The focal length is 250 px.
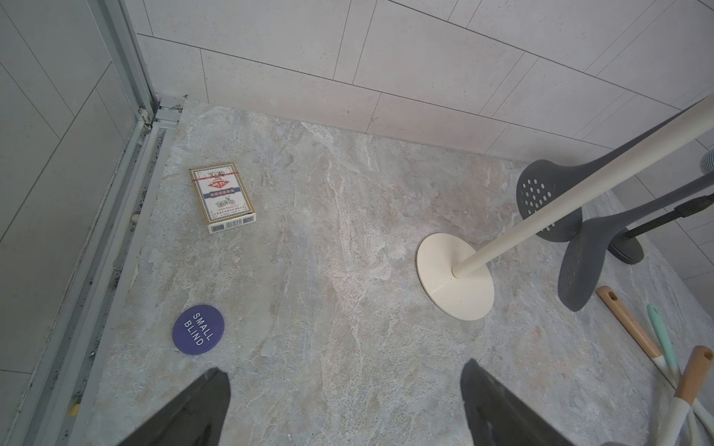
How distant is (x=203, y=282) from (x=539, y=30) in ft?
2.089

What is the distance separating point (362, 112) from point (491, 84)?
0.857ft

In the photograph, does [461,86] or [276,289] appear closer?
[276,289]

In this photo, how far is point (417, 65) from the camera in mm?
447

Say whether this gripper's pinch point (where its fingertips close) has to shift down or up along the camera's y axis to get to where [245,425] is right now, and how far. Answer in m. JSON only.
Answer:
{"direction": "down", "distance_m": 0.118}

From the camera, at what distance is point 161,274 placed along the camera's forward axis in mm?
278

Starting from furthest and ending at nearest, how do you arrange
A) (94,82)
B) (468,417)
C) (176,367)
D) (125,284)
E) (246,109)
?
(246,109)
(94,82)
(125,284)
(176,367)
(468,417)

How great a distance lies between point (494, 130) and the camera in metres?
0.587

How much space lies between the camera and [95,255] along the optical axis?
0.990 feet

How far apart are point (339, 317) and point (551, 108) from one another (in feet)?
2.098

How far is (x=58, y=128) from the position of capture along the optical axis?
0.885 ft

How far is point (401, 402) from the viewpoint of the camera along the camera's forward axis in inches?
11.16

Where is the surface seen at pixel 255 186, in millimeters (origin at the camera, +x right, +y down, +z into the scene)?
(-136, -65, 370)

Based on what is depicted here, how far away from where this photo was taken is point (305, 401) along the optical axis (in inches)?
10.14

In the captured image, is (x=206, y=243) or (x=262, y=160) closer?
(x=206, y=243)

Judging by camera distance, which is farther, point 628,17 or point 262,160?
point 628,17

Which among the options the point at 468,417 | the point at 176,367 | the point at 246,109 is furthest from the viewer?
the point at 246,109

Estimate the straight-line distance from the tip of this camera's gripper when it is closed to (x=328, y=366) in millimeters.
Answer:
206

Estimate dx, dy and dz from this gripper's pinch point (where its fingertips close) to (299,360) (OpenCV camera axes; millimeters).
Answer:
(-52, 80, 179)

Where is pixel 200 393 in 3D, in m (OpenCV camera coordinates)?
(-0.045, 0.046, 0.077)

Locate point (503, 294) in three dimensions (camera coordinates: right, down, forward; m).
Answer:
(0.255, 0.093, 0.407)

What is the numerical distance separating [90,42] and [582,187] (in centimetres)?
56.6

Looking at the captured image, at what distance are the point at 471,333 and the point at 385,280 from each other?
142 mm

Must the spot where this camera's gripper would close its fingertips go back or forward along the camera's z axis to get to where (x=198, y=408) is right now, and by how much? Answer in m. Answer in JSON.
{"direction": "back", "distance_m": 0.021}

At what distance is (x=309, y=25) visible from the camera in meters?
0.379

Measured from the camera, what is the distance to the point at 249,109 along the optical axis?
0.465 metres

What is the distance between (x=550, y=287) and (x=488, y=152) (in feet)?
1.130
